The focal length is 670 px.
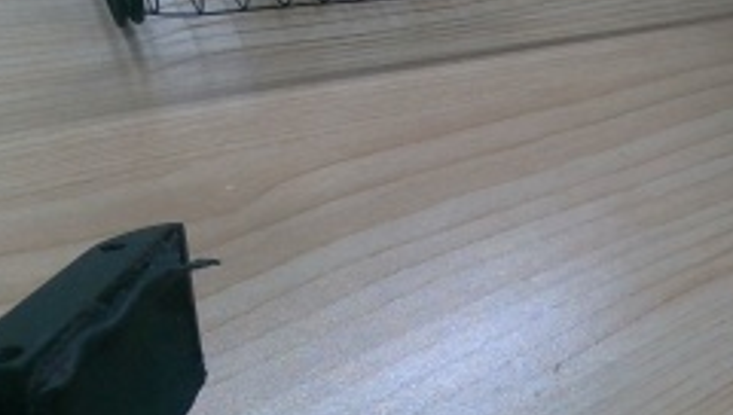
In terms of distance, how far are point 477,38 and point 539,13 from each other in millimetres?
34

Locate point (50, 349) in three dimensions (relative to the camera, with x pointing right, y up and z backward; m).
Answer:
(-0.033, -0.015, -0.071)

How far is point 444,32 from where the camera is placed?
232 millimetres

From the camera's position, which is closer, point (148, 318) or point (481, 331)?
point (148, 318)

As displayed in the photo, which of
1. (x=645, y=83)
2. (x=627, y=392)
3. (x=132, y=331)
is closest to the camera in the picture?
(x=132, y=331)

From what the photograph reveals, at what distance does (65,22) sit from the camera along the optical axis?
7.99 inches

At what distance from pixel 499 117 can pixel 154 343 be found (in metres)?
0.145

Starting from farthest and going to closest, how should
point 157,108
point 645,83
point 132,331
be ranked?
point 645,83 → point 157,108 → point 132,331

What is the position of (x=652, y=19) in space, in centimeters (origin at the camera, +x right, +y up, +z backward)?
(11.4, 7.5, -26.2)

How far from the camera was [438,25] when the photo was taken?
0.233 m

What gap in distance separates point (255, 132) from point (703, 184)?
0.140m

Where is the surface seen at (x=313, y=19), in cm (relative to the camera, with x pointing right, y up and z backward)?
(-1.6, 6.0, -22.3)

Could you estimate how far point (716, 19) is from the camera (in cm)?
27.1

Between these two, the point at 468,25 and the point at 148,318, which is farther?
the point at 468,25

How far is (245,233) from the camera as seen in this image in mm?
165

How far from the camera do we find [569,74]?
0.228m

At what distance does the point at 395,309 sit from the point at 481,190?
0.048 m

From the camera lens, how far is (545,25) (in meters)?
0.244

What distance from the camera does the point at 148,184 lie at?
170mm

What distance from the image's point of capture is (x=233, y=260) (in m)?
0.160

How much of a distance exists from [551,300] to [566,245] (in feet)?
0.066

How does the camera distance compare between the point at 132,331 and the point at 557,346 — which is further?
the point at 557,346

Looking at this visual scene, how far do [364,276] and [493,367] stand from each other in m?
0.038
